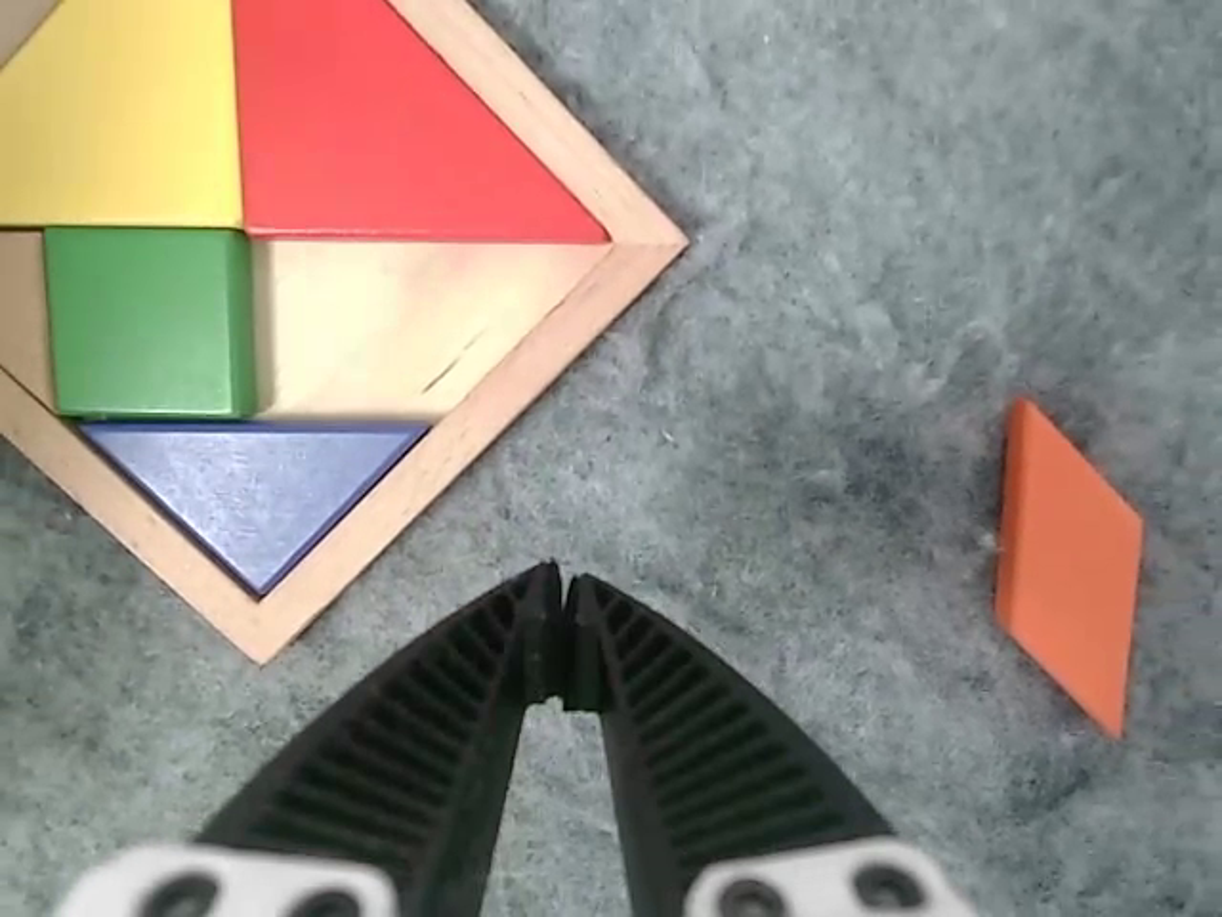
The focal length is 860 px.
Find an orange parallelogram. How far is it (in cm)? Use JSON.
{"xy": [1070, 562], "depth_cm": 17.5}
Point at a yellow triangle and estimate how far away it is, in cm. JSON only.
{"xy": [134, 115], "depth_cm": 15.9}
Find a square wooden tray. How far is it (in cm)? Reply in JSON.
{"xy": [480, 409], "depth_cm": 16.9}
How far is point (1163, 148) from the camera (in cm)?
17.1
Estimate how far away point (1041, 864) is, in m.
0.191
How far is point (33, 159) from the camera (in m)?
0.160
